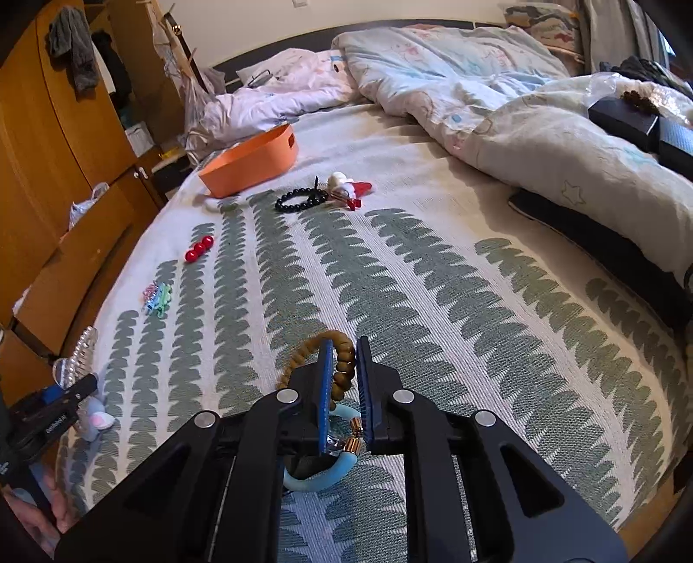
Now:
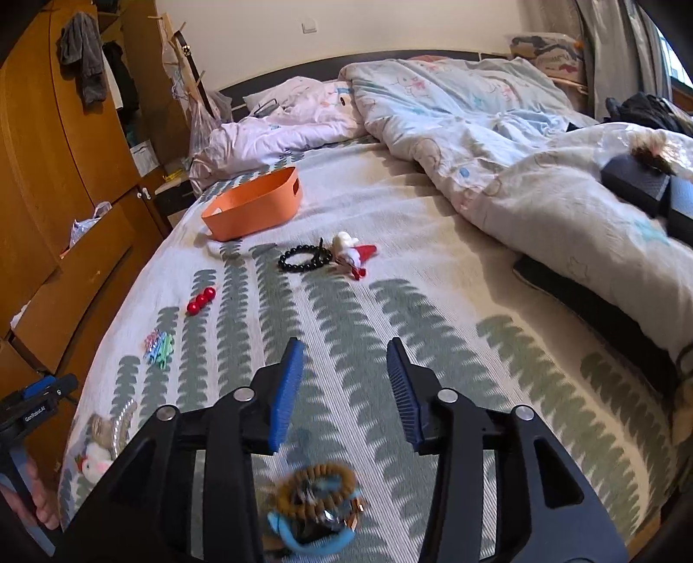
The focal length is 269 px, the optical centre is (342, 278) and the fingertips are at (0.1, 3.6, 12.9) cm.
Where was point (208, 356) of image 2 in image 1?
[205, 296]
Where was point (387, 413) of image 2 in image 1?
[387, 326]
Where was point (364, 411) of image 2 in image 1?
[362, 325]
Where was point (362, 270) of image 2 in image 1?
[358, 201]
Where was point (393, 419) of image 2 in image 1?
[394, 331]
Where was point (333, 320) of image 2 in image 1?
[329, 245]
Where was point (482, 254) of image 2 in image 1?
[477, 188]
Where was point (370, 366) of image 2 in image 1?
[368, 282]
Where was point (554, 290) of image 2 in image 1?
[552, 221]
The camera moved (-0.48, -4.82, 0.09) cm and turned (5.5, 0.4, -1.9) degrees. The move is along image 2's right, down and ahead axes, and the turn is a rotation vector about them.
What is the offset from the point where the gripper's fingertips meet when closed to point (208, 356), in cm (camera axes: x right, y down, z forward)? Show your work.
In image 1: (205, 296)
Lens distortion: too large to triangulate
Depth ≈ 27.6 cm
Right of the camera ≈ -15.6 cm
Down from the camera ≈ 9.1 cm
Offset = (right, down, depth) − fingertips = (-15.6, 9.1, 27.6) − (0.1, 3.6, 12.9) = (-15.7, 5.5, 14.7) cm
Between the fingers? no
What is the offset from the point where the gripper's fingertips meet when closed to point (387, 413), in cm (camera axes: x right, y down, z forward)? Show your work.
In image 1: (387, 326)
Lens distortion: too large to triangulate
Depth ≈ 18.0 cm
Right of the camera ≈ 3.4 cm
Down from the camera ≈ 10.1 cm
Offset = (right, down, depth) − fingertips = (3.4, 10.1, 18.0) − (0.1, 3.6, 12.9) = (3.3, 6.5, 5.1) cm
Between the fingers? no
